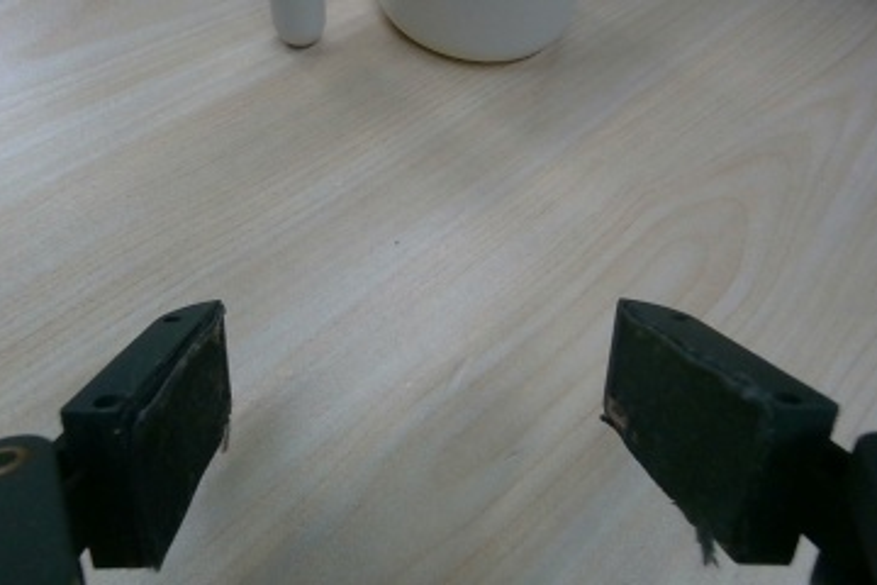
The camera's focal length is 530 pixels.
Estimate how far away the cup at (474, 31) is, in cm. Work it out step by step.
Actual span ≈ 5.5 cm
Edge pixels: (400, 31), (563, 31)
Span in pixels = 563 − 400 = 163 px
Distance from the camera = focal length × actual span ÷ span in pixels = 530 × 5.5 ÷ 163 = 17.9 cm
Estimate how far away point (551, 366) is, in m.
0.13
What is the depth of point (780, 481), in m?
0.06
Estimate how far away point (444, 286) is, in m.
0.14
